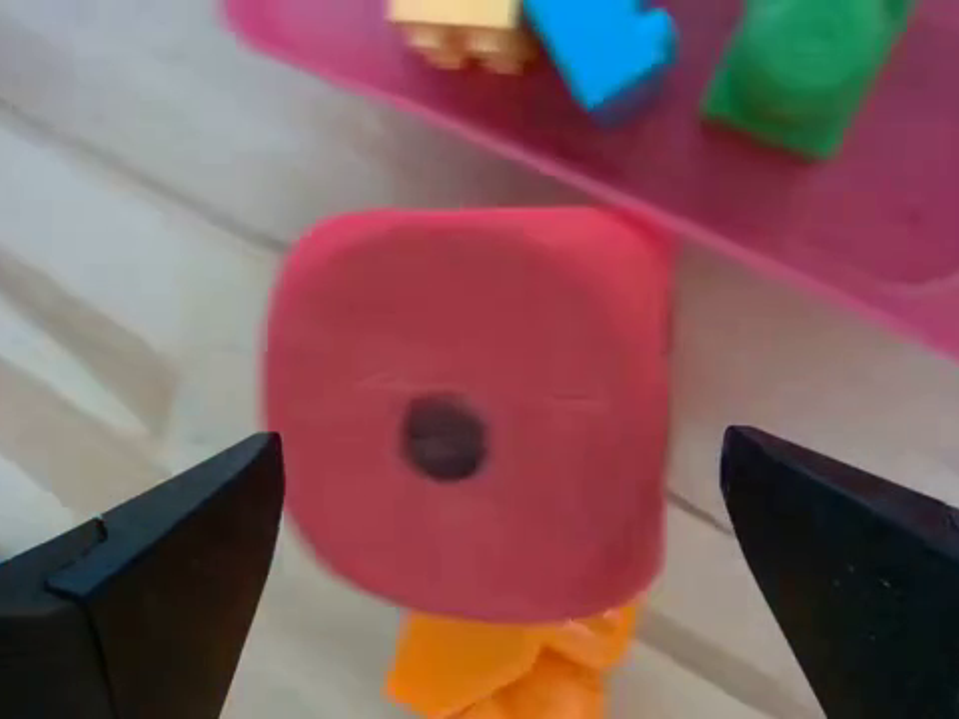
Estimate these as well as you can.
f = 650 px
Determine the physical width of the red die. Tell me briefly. Roughly 0.076 m.
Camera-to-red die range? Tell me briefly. 0.118 m.
